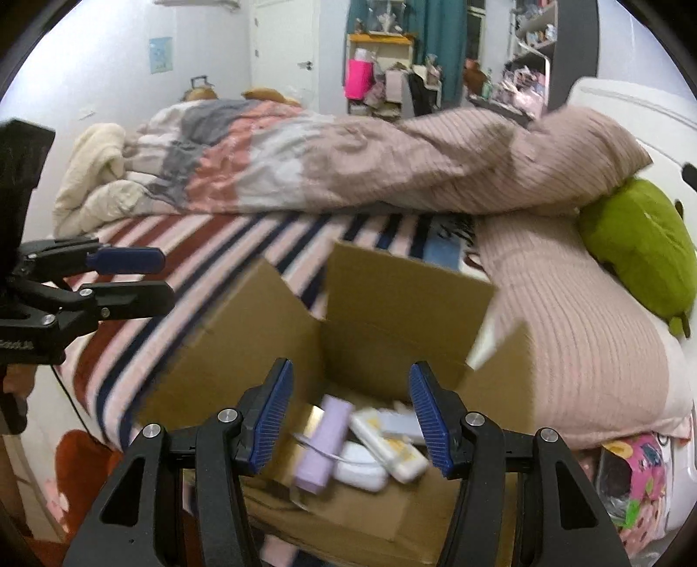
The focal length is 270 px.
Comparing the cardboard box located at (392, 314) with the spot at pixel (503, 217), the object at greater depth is the spot at pixel (503, 217).
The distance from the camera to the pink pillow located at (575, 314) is 24.6 centimeters.
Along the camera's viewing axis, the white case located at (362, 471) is 20.1 centimeters out.
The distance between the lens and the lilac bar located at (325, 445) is 20.5 centimeters.
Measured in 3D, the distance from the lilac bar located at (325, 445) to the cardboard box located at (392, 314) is 12.5 centimeters.
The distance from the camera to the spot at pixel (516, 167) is 36.2 centimeters.
